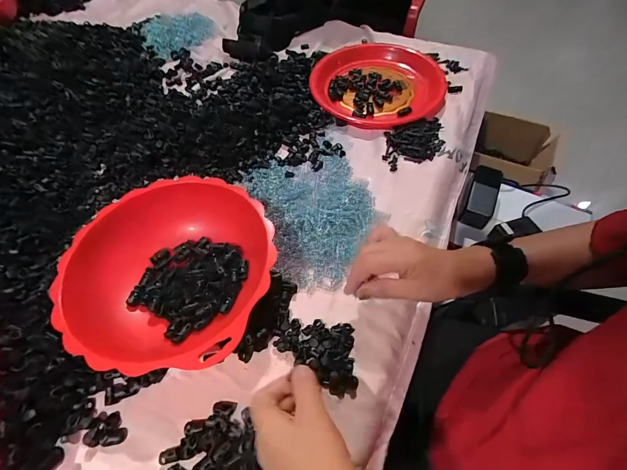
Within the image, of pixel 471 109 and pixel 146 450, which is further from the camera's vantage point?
pixel 471 109

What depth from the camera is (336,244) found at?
459 mm

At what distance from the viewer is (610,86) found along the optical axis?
122.6 cm

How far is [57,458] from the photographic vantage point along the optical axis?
0.34 meters

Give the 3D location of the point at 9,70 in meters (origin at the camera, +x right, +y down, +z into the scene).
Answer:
(-0.576, -0.313, 0.627)

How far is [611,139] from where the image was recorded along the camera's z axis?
122.6 cm

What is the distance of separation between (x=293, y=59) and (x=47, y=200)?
1.763ft

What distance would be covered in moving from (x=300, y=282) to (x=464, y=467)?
0.27 m

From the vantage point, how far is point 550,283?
37.0cm

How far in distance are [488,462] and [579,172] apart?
4.429ft

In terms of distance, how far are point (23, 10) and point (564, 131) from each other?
168.7 centimetres

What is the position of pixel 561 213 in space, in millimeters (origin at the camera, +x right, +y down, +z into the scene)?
(524, -46, 700)

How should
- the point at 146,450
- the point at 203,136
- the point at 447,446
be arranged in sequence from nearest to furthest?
the point at 146,450 < the point at 447,446 < the point at 203,136

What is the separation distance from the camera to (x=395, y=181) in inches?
21.18

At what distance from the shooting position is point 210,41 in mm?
807

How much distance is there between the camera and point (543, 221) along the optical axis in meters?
0.70

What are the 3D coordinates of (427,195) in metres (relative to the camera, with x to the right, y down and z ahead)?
(0.177, -0.061, 0.514)

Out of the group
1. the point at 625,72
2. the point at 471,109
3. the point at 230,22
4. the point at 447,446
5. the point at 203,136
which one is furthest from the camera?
the point at 625,72

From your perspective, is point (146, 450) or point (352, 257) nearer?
point (146, 450)

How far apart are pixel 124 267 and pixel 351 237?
1.003 feet

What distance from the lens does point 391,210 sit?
19.78 inches

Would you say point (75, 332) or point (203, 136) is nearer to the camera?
point (75, 332)

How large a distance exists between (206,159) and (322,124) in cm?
21.8
